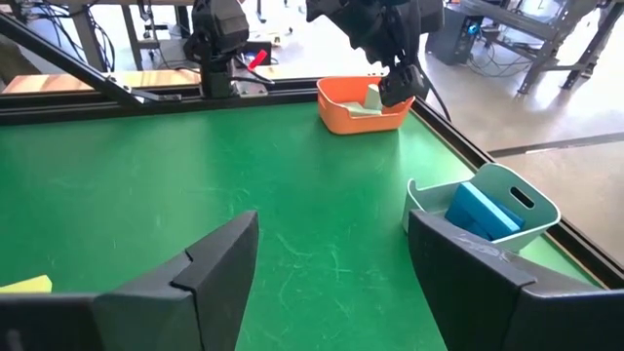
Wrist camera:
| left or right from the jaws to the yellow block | left |
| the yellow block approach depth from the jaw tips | 126 millimetres |
